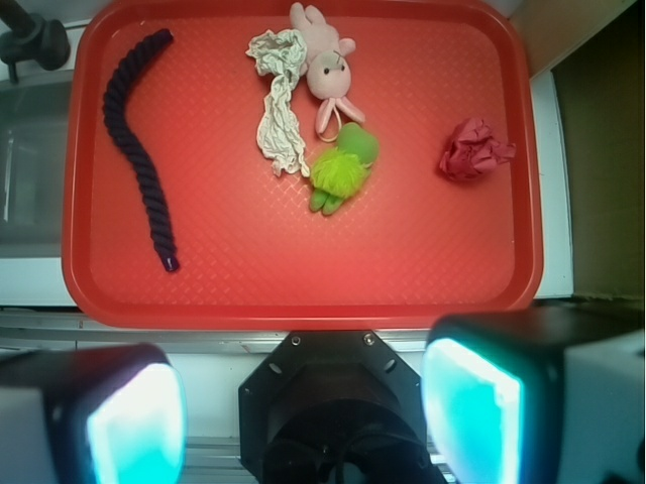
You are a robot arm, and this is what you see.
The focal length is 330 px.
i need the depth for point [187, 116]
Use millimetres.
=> Approximately 292 mm.
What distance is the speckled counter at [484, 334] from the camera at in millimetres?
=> No speckled counter visible.
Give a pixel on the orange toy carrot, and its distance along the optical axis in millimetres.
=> Orange toy carrot not found.
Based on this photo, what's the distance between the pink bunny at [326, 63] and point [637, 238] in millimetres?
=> Approximately 287 mm.
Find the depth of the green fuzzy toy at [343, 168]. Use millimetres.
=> Approximately 261 mm.
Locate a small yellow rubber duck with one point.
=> No small yellow rubber duck in view.
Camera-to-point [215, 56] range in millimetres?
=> Approximately 296 mm.
